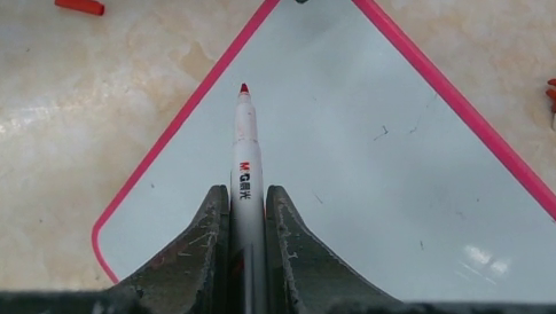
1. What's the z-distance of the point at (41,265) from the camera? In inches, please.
It's roughly 15.4 in from the lens.
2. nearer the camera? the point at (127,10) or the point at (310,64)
The point at (310,64) is in front.
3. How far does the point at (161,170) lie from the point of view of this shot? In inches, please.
About 11.0 in.
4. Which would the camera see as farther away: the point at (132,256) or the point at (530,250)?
The point at (132,256), I'd say.
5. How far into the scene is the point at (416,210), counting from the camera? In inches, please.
It's about 8.6 in away.
